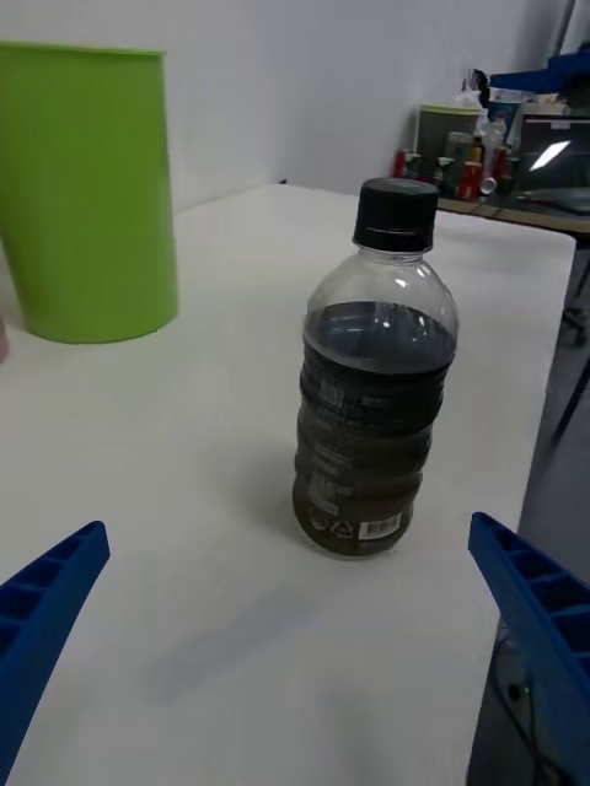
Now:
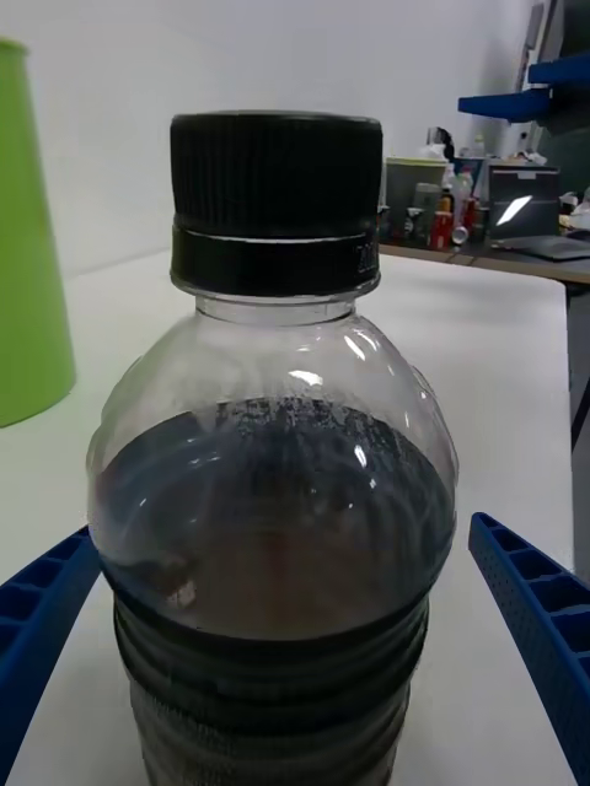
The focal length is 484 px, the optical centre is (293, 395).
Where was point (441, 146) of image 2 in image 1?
[477, 93]
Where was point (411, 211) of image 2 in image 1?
[441, 161]
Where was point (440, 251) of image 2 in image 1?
[467, 201]
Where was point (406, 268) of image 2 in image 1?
hidden
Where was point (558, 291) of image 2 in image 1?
[569, 247]
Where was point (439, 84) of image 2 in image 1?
[480, 22]
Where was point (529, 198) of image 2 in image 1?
[561, 148]
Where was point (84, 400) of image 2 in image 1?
[187, 323]
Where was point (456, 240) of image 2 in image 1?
[484, 190]
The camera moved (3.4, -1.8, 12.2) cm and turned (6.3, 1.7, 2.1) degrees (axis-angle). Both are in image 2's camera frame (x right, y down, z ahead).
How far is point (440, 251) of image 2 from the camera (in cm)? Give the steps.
Same point in image 1: (467, 201)
Lens distortion: small
Corrected for the turn = (467, 201) rotated by (-6.3, -1.7, -2.1) degrees = (439, 256)
Parallax in y = 256 − 251 = 5 px, too small to triangulate
Depth by eye ≈ 149.9 cm
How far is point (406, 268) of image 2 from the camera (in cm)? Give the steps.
Same point in image 1: hidden, so can't triangulate
Depth by eye ≈ 76.8 cm
